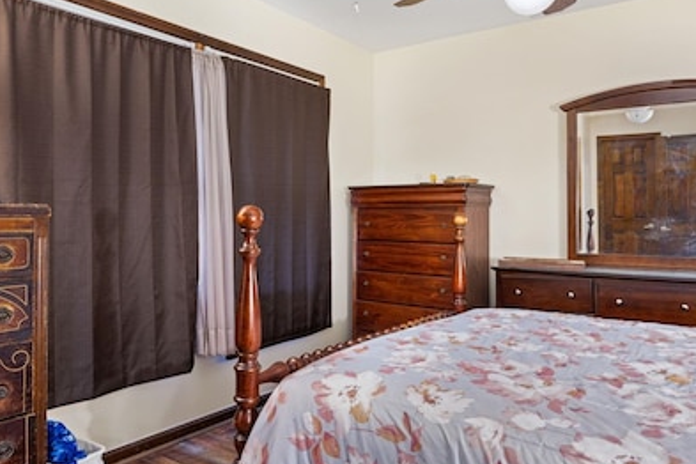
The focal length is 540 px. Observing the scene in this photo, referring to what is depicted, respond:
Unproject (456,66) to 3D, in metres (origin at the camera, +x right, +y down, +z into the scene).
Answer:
(0.84, -1.29, 4.15)

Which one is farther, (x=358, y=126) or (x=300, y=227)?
(x=358, y=126)

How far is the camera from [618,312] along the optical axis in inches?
124

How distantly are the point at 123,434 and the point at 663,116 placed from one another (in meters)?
3.62

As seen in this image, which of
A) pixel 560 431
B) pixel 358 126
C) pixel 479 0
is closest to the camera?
pixel 560 431

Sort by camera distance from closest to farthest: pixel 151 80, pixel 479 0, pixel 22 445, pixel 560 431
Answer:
pixel 560 431 → pixel 22 445 → pixel 151 80 → pixel 479 0

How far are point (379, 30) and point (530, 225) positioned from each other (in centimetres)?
181

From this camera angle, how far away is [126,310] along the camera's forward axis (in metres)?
2.59

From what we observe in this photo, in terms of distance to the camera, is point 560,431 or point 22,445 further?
point 22,445

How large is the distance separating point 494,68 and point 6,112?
3.18 metres

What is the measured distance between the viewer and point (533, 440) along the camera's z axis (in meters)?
1.19

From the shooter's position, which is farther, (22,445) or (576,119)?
(576,119)

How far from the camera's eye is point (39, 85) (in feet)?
7.34

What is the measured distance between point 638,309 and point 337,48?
9.00 feet

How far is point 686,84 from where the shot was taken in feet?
10.8

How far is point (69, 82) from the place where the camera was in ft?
7.70

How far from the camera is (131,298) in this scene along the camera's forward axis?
260cm

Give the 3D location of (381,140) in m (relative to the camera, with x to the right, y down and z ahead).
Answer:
(0.28, -0.78, 4.57)

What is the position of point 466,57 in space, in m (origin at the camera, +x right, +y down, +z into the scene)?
(0.91, -1.34, 4.10)

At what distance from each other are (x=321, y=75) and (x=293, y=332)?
1874 mm

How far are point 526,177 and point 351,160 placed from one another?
4.42 ft

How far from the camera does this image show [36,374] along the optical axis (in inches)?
70.7

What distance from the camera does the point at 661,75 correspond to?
3413mm
